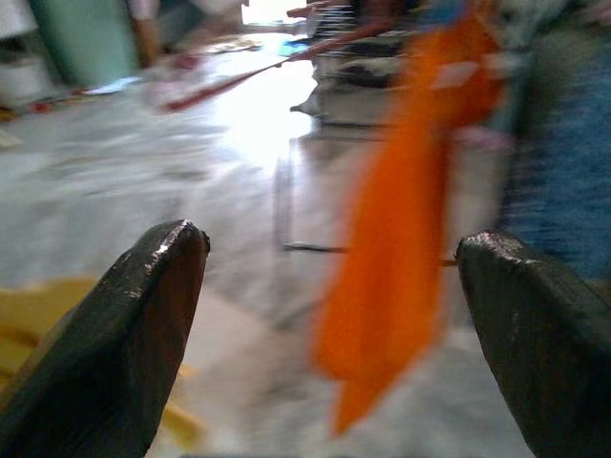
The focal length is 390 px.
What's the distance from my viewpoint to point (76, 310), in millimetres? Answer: ~62 mm.
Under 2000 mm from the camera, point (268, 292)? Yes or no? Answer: Yes.
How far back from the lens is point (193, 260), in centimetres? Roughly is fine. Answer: ~9 cm.
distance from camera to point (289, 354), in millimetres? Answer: ~890 mm.
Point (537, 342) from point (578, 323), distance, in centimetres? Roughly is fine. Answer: ~1 cm.
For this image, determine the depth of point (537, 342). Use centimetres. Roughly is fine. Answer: ~7 cm.
